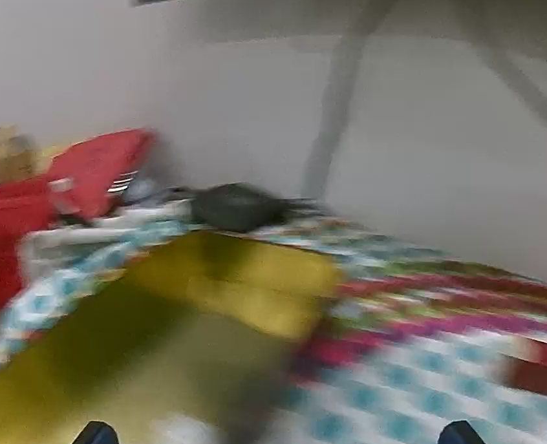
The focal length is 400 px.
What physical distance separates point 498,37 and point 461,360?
31.7cm

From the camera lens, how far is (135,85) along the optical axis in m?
0.63

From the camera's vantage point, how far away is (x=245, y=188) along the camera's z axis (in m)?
0.55

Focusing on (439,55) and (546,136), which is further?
(439,55)

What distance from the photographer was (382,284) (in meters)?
0.37

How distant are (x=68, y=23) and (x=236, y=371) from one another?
78.0cm

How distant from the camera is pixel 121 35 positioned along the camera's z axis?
60.9 cm

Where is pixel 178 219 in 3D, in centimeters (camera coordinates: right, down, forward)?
(-11.9, -0.6, 49.6)

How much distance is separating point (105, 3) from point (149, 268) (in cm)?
56.6

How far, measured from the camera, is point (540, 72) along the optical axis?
1.031ft

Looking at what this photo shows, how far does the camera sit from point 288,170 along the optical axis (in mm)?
529

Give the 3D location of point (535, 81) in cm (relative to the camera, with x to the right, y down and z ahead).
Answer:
(25.6, -15.8, 32.1)

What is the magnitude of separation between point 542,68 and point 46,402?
520mm

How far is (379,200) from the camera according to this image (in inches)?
18.46

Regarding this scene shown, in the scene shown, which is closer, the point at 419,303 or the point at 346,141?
the point at 419,303

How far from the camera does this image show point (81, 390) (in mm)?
245

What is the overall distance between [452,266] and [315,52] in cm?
29.3

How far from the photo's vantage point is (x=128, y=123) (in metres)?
0.67

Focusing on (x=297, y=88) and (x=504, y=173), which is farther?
(x=297, y=88)

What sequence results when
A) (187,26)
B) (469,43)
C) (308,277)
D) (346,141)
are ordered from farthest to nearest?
(187,26) > (346,141) > (469,43) > (308,277)

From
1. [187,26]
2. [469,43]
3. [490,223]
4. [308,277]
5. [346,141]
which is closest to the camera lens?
[308,277]

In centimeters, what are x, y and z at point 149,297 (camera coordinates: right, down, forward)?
(-10.7, 6.2, 32.5)

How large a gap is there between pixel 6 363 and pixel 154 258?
15.3cm
